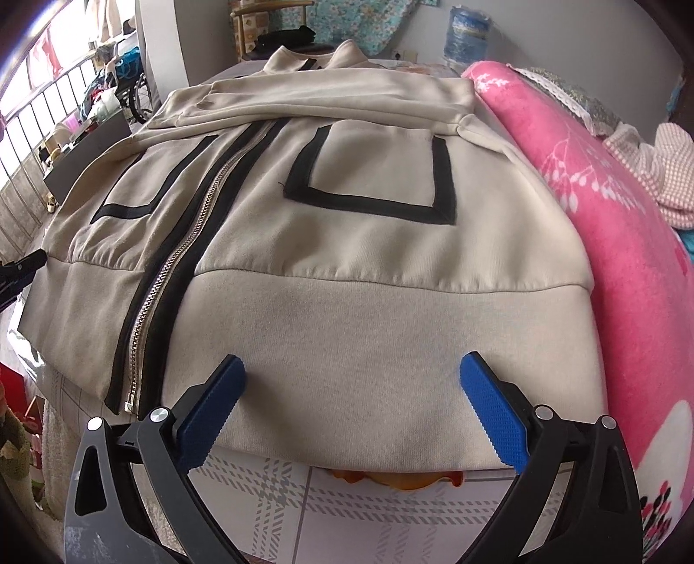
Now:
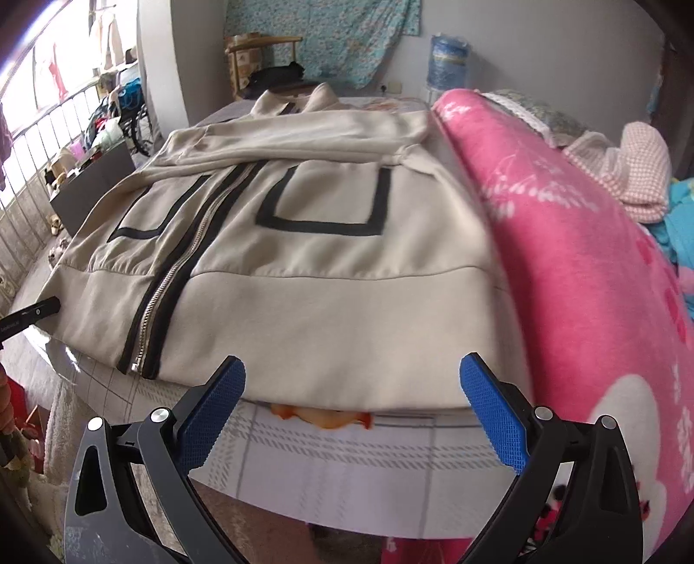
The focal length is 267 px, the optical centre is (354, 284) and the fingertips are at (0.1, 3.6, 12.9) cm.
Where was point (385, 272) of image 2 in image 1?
[475, 282]
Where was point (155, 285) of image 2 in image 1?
[147, 286]
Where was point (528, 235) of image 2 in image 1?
[596, 236]
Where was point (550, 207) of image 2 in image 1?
[615, 207]
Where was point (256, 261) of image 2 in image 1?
[291, 252]
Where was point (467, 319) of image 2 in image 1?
[576, 355]
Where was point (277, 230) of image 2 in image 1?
[317, 207]
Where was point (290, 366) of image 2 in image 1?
[360, 416]
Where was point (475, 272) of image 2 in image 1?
[580, 292]
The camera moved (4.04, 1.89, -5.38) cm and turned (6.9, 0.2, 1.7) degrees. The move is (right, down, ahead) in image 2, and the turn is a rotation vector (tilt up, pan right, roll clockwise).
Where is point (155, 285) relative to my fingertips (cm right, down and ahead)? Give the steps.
Same point in image 1: (147, 286)
Lens distortion: large, but it mostly cancels out here
Corrected for the turn = (147, 286) rotated by (-6.9, -0.2, -1.7) degrees = (144, 325)
Shift in y = 325 − 285 = 40 px
Pixels from centre = 325 − 284 = 41 px
Depth = (focal length × move down − pixels from centre × move ahead) ÷ shift = (267 × 1.89 − 41 × (-5.38)) ÷ 40 = (504.63 − (-220.58)) ÷ 40 = 725.21 ÷ 40 = 18.1 cm
Right of the camera ≈ -16.9 cm
Down from the camera ≈ 0.1 cm
From the fingertips = (right, down, depth) − fingertips = (-16.9, 0.1, 18.1) − (0.1, 3.6, 12.9) = (-17.0, -3.5, 5.2) cm
Between the fingers? no
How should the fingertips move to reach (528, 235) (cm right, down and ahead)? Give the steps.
Same point in image 1: (596, 236)
Lens distortion: too large to triangulate
Depth by eye ≈ 21.6 cm
Right of the camera ≈ 16.9 cm
Down from the camera ≈ -4.8 cm
From the fingertips = (right, down, depth) − fingertips = (16.9, -4.8, 21.6) − (0.1, 3.6, 12.9) = (16.8, -8.4, 8.7) cm
Between the fingers? no
